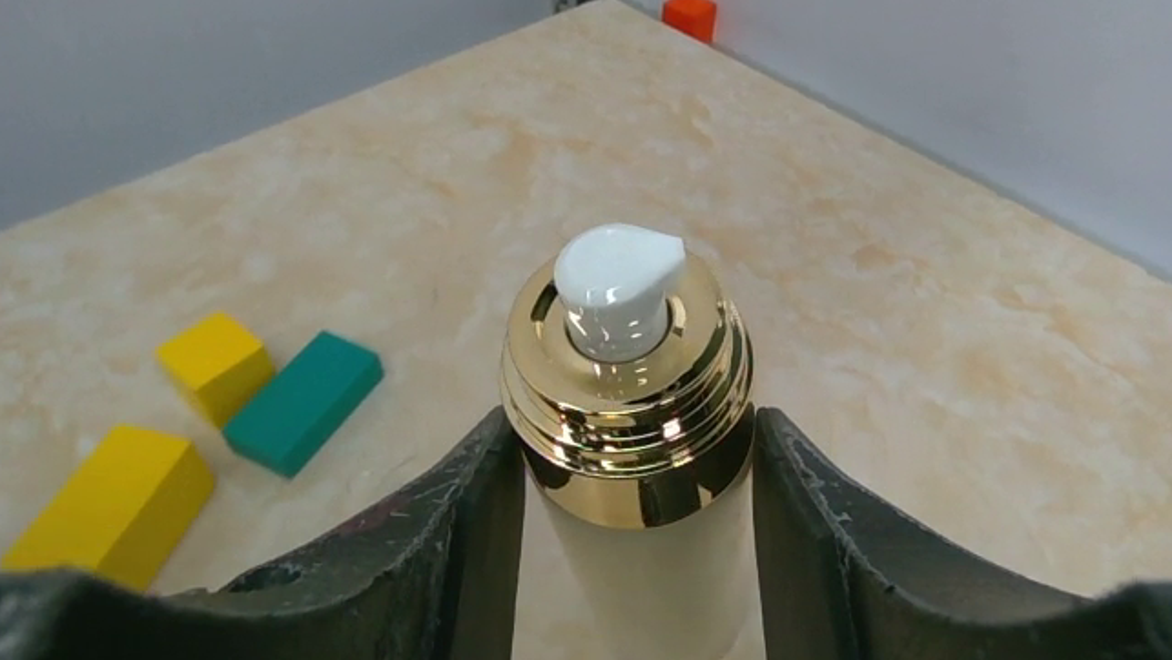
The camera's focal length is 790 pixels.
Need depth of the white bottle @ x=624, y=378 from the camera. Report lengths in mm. about 115 millimeters
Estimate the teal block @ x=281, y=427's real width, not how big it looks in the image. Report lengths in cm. about 2.8 centimeters
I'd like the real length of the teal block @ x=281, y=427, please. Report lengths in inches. about 2.0 inches
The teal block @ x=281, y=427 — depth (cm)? about 25.3 centimeters
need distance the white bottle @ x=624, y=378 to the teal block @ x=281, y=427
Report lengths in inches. about 7.2 inches
